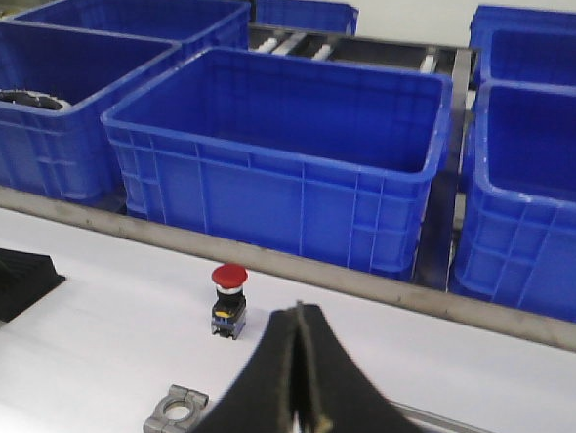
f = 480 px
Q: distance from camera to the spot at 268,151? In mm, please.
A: 561 mm
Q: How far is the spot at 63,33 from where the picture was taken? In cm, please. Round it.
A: 92 cm
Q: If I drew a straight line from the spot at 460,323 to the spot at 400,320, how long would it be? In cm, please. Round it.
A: 7 cm
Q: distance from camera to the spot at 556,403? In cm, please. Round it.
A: 49 cm
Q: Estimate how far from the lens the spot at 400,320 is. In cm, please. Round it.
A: 59 cm
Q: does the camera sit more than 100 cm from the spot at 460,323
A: No
